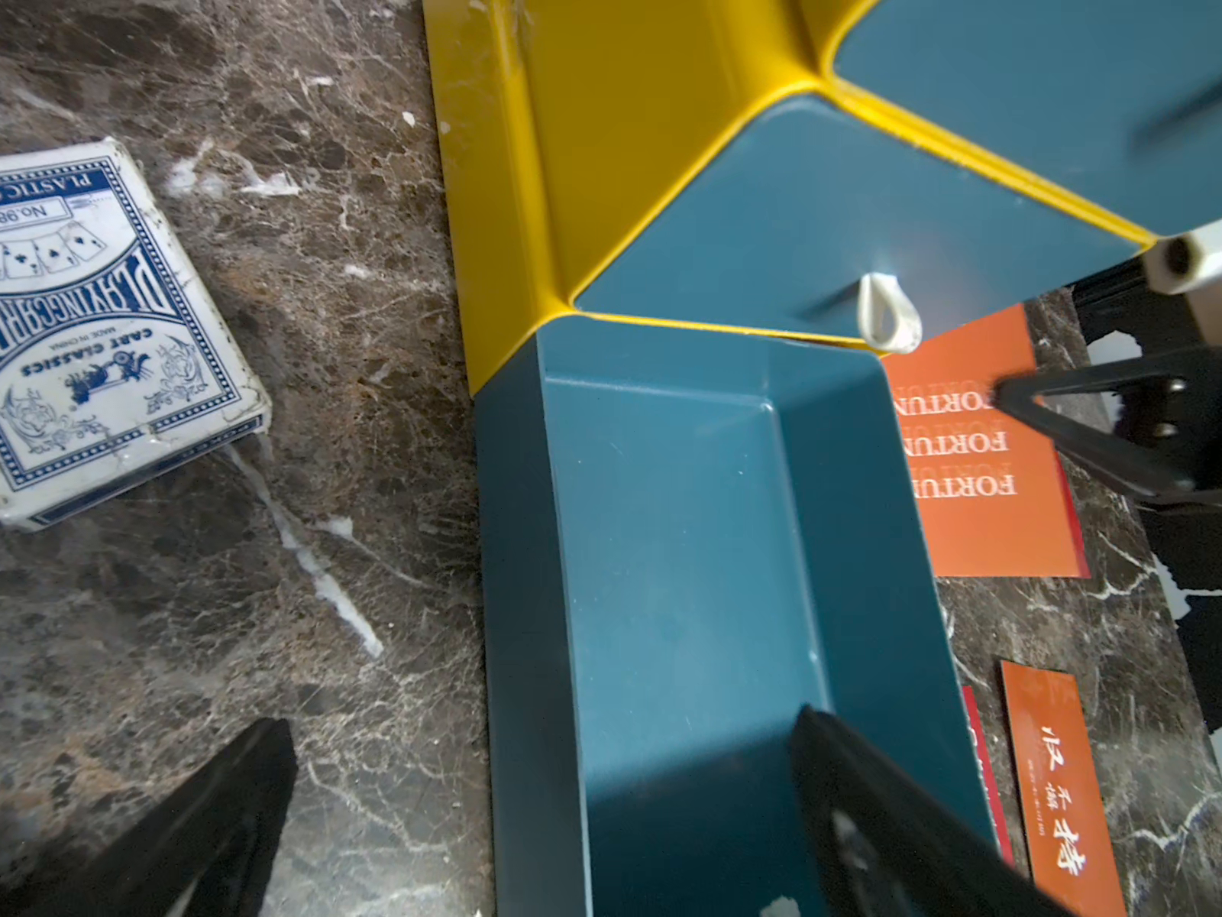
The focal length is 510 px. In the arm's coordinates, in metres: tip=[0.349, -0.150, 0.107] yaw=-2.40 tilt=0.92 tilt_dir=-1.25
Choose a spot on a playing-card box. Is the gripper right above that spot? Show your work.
Playing-card box: pixel (40, 294)
Going straight down, the gripper lands at: (408, 694)
Offset right in the picture ≈ -0.113 m
Offset up in the picture ≈ 0.099 m
Picture right, in the arm's axes = (cos(yaw), sin(yaw)) = (cos(-2.40), sin(-2.40)) = (-0.737, -0.675)
Picture up, in the arm's axes = (-sin(yaw), cos(yaw)) = (0.675, -0.737)
Move = offset right × picture right + offset up × picture up = -0.113 × (-0.737, -0.675) + 0.099 × (0.675, -0.737) = (0.150, 0.003) m
Goal = tip + move = (0.349, -0.150) + (0.150, 0.003) = (0.499, -0.147) m
Length of the move = √(0.150² + 0.003²) = 0.150 m
Lined up (within 0.02 m)? 0.150 ≥ 0.02, so no
